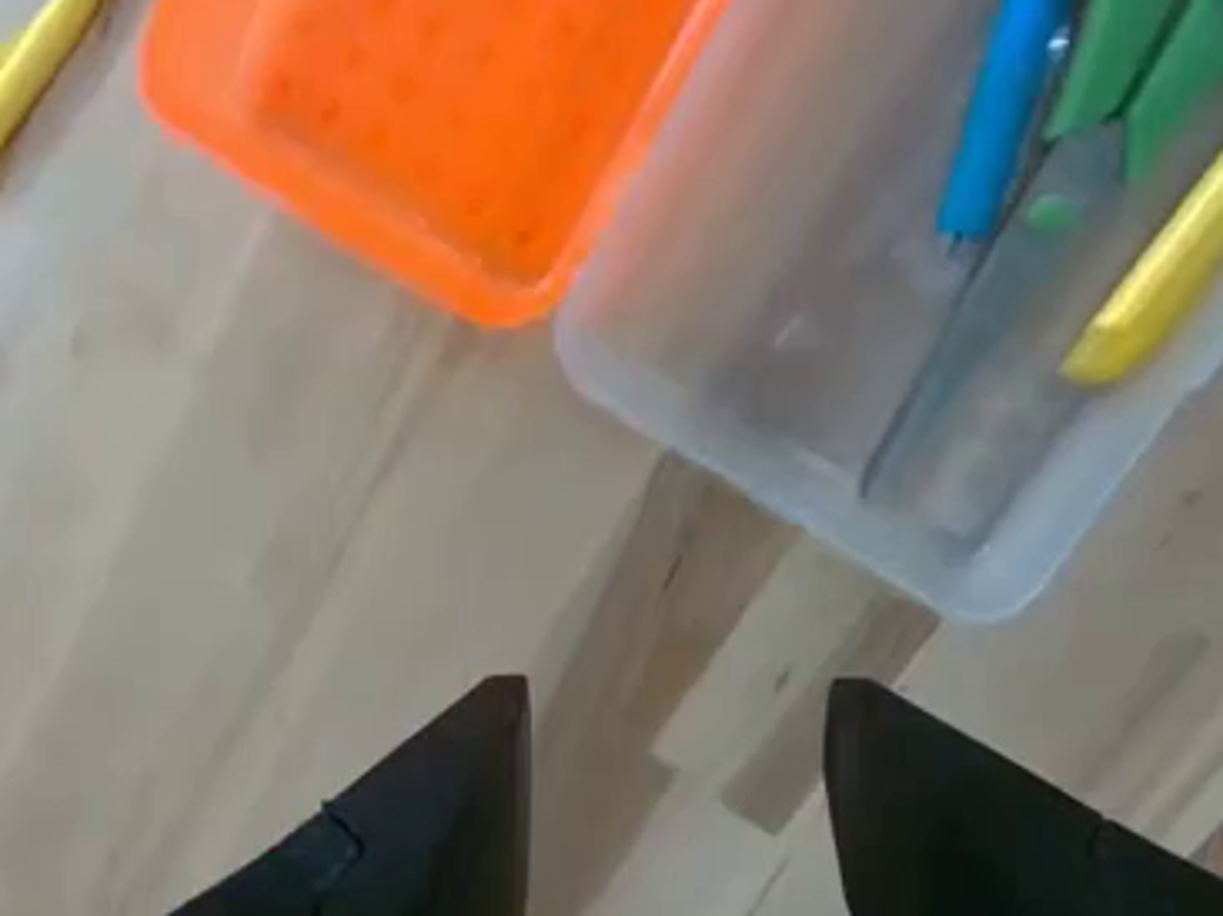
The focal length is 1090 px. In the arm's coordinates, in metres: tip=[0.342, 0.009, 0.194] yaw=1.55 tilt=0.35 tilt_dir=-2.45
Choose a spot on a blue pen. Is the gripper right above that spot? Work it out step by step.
Blue pen: pixel (1007, 88)
Going straight down, the gripper lands at: (799, 556)
Gap right in the picture ~ 0.050 m
Gap up in the picture ~ 0.114 m
Picture right, in the arm's axes = (cos(yaw), sin(yaw)) = (cos(1.55), sin(1.55)) = (0.021, 1.000)
Picture up, in the arm's axes = (-sin(yaw), cos(yaw)) = (-1.000, 0.021)
Move = gap right * picture right + gap up * picture up = 0.050 * (0.021, 1.000) + 0.114 * (-1.000, 0.021) = (-0.113, 0.052) m
Goal = tip + move = (0.342, 0.009) + (-0.113, 0.052) = (0.229, 0.061) m
Length of the move = sqrt((-0.113)**2 + 0.052**2) = 0.124 m
Lined up (within 0.02 m)? 0.124 >= 0.02, so no
